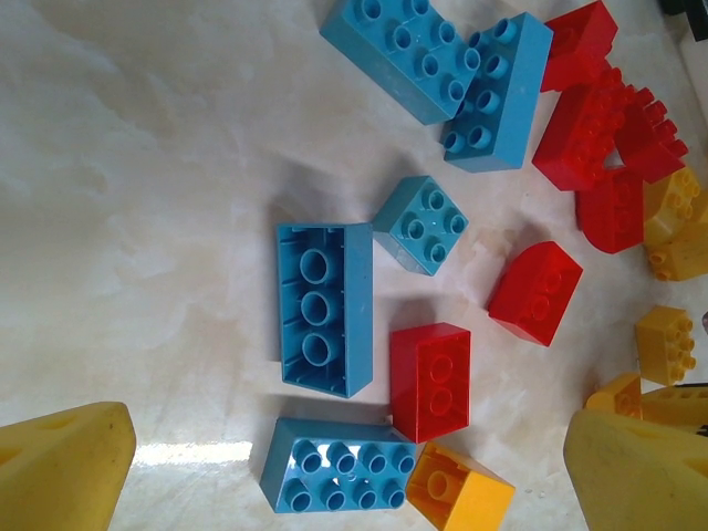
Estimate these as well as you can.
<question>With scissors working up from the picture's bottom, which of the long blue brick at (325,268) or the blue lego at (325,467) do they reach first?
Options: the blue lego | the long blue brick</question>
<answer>the blue lego</answer>
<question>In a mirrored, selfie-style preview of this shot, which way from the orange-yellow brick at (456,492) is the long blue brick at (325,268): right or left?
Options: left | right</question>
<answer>right</answer>
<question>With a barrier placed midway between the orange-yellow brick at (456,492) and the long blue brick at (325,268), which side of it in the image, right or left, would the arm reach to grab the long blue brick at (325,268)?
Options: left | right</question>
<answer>left</answer>
